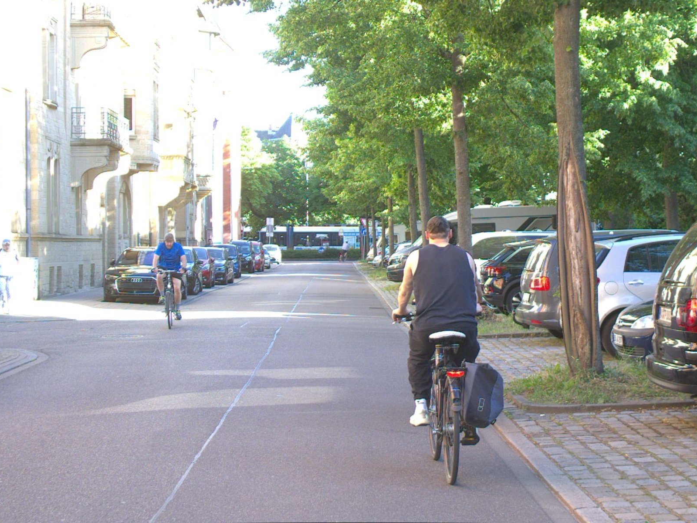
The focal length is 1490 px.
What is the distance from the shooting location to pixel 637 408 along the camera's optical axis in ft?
43.6

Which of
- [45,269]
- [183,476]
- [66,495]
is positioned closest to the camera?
[66,495]

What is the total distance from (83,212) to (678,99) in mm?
18813

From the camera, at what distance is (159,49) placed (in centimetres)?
5427

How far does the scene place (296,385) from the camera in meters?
16.4

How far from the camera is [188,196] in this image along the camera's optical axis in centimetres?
6870

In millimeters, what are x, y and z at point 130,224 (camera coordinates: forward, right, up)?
(53469, -7815, 1330)

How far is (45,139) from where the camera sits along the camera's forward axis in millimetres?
39377

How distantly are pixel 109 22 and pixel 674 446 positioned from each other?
3525 centimetres

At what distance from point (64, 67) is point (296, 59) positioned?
6.84 m

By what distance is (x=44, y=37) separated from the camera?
129ft

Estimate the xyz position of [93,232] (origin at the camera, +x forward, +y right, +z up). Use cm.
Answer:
(4560, -779, 89)

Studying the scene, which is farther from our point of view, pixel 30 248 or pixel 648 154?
pixel 648 154

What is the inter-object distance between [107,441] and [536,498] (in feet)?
12.7

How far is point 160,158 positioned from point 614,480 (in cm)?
4557

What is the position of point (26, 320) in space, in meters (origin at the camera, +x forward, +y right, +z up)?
(30.44, -6.57, -1.21)

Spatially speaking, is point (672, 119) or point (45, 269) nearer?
point (672, 119)

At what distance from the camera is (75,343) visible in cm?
2302

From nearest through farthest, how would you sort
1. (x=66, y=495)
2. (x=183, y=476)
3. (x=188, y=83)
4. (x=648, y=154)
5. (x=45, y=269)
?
(x=66, y=495) < (x=183, y=476) < (x=648, y=154) < (x=45, y=269) < (x=188, y=83)

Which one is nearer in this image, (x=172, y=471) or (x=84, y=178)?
(x=172, y=471)

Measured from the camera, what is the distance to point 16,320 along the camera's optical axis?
3042 cm

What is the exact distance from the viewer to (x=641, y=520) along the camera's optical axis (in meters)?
8.36

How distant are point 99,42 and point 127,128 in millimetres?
2923
